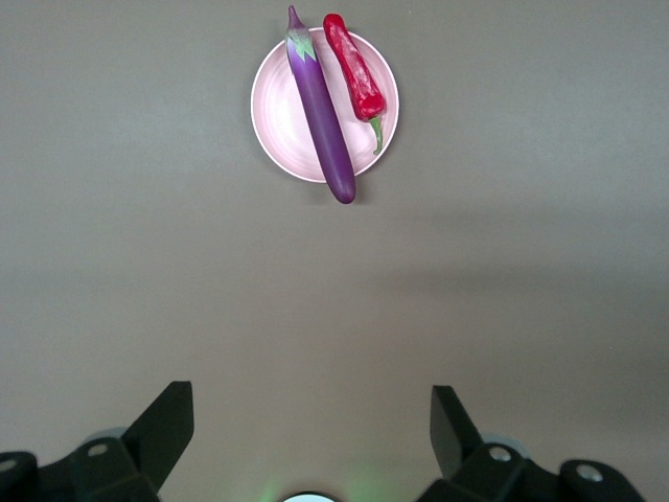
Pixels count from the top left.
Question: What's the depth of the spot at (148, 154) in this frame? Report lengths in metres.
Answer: It's about 0.579 metres away.

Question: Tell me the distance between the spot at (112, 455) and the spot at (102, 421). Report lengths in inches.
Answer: Somewhere around 27.5 inches.

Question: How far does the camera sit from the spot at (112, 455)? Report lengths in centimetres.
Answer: Roughly 10.5 centimetres from the viewpoint.

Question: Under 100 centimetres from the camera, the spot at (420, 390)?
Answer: Yes.

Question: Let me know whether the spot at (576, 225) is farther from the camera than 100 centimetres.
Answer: No.

